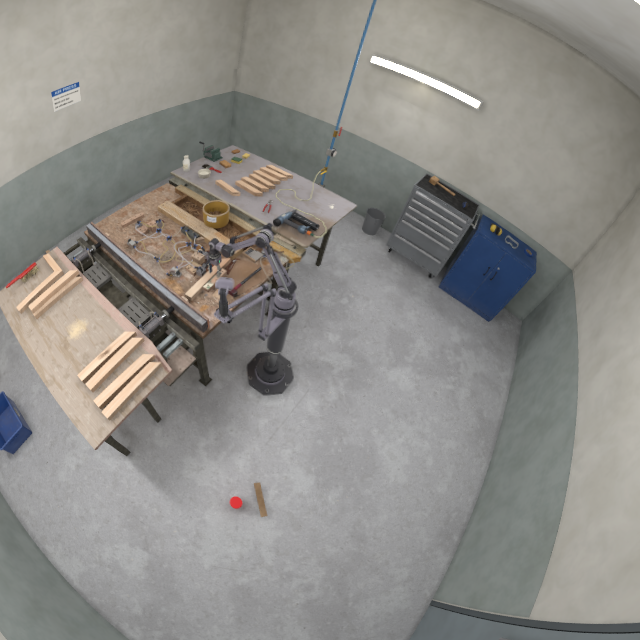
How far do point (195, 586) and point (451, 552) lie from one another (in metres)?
1.871

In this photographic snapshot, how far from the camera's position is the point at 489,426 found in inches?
104.90

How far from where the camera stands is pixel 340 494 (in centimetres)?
209.5

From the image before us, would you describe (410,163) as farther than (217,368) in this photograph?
Yes

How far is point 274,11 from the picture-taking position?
263.0 centimetres

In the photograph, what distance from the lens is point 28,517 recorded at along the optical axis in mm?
1356

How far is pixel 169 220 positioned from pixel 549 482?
3.238m

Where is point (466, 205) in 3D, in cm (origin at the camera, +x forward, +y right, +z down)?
(290.3, 146.6, -114.6)

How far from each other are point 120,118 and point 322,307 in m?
3.017

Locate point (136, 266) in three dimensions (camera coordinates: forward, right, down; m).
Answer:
(1.786, -1.138, -0.332)

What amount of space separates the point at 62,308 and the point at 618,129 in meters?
4.616

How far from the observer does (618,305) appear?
176.5 cm

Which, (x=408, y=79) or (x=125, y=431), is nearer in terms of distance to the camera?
(x=125, y=431)

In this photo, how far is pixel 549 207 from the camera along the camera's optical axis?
2.645m

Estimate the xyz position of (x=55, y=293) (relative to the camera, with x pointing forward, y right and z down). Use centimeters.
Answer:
(155.4, -164.0, -16.4)

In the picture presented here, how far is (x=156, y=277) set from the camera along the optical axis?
5.826ft

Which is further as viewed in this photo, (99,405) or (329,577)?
(329,577)

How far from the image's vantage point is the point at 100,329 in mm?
1555

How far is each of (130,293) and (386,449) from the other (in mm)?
2144

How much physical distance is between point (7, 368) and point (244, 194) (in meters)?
2.631

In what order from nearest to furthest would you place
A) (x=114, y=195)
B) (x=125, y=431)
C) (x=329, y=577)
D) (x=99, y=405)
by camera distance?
(x=99, y=405)
(x=329, y=577)
(x=125, y=431)
(x=114, y=195)

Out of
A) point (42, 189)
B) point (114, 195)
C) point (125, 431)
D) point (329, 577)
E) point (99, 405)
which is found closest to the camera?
point (99, 405)

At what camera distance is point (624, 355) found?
1477 mm
